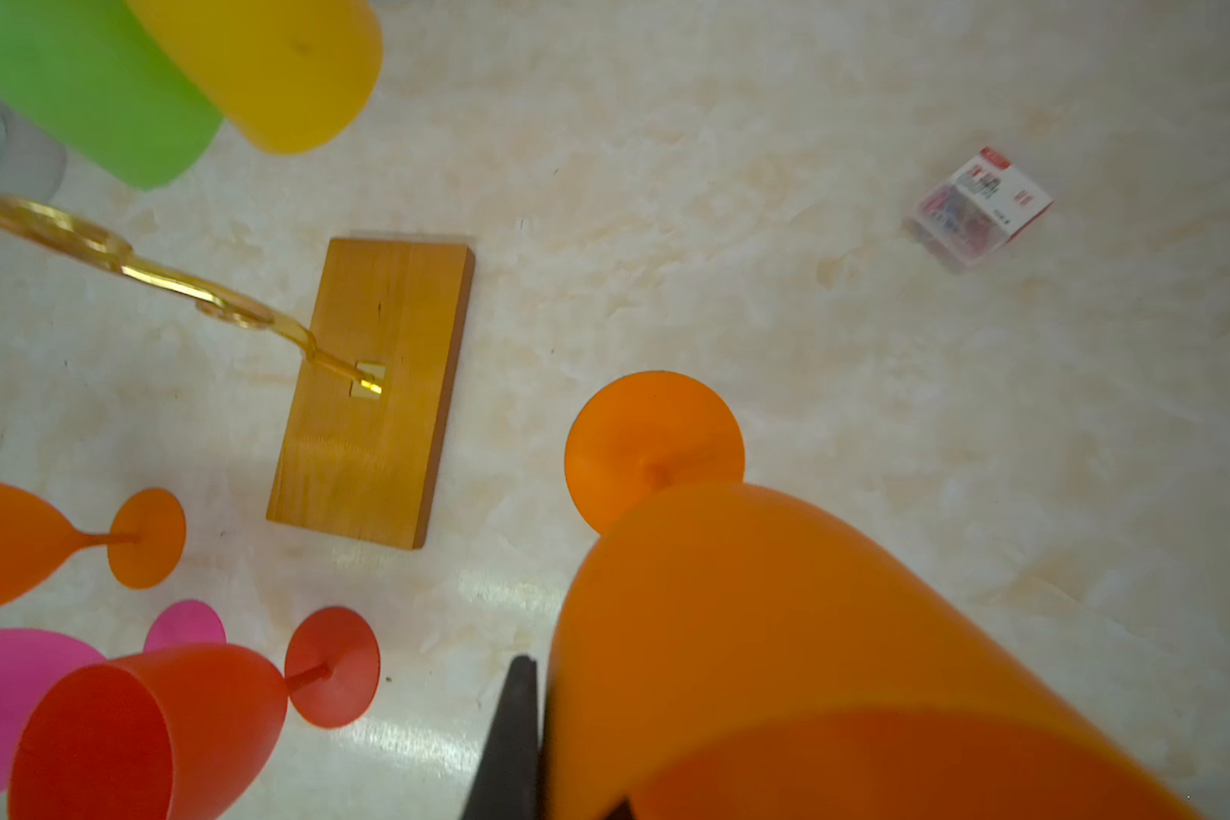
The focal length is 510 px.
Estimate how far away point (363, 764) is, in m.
0.347
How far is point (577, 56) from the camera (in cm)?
42.5
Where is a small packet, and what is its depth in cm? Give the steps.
Pixel: (975, 213)
Endpoints: (953, 175), (1010, 240)
Apparent size = sqrt((1010 - 953)^2 + (240 - 175)^2) = 86 px
True size ≈ 4.9 cm
Distance = focal length * true size / apparent size = 510 * 4.9 / 86 = 29.1 cm
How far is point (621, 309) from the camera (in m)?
0.373
